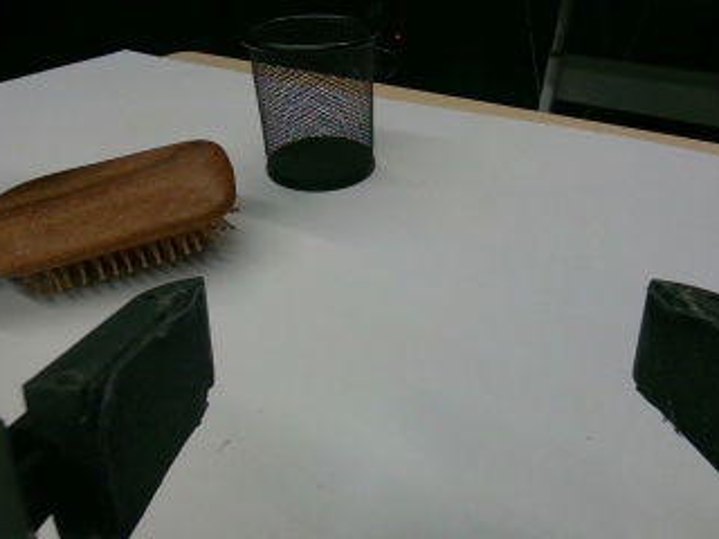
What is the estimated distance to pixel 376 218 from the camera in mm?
318

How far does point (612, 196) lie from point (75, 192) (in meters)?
0.34

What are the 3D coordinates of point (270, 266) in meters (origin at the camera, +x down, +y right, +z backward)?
(-0.002, -0.050, -0.282)

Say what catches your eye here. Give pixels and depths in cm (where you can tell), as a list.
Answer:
- hairbrush (99, 207): 25.4 cm
- mesh cup (315, 102)

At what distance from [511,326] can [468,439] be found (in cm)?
6.9

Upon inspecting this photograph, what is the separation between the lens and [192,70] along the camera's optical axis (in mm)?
575

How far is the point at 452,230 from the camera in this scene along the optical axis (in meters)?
0.31

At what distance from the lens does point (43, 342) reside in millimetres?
239

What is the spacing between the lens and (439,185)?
35.1 centimetres

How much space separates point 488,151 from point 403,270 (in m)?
0.17

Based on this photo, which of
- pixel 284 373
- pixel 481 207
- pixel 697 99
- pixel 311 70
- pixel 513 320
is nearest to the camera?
pixel 284 373

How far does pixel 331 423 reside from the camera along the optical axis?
0.20 meters

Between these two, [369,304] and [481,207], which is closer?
[369,304]

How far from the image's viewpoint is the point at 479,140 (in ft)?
1.35

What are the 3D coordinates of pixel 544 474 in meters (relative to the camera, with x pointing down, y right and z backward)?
(0.076, 0.069, -0.177)

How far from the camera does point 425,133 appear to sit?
42.6 centimetres

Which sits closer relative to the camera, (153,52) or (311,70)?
(311,70)

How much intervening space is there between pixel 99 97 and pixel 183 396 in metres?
0.53
